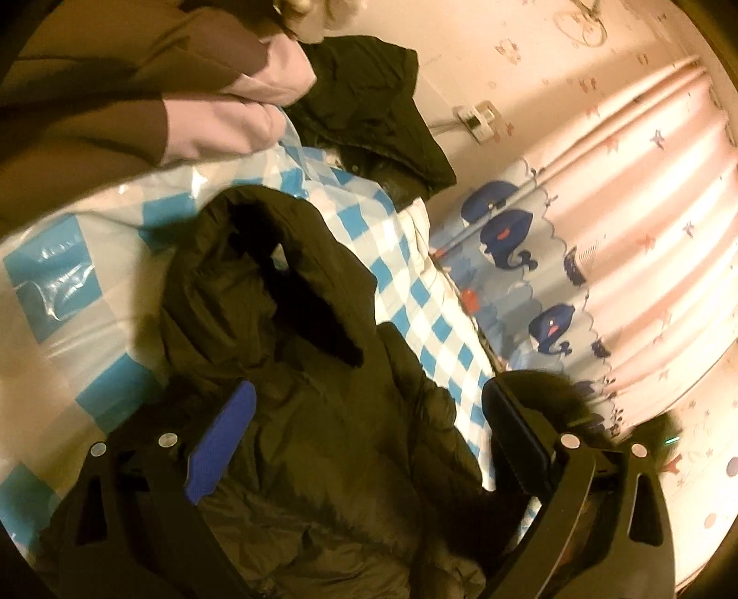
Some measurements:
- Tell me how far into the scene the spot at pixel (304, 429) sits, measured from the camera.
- 6.9 inches, roughly.
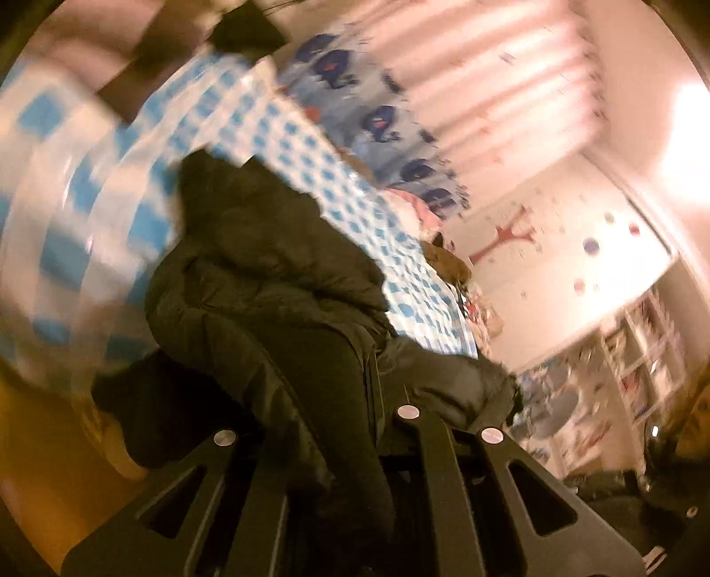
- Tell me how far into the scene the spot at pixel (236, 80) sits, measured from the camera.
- 24.1 inches, roughly.
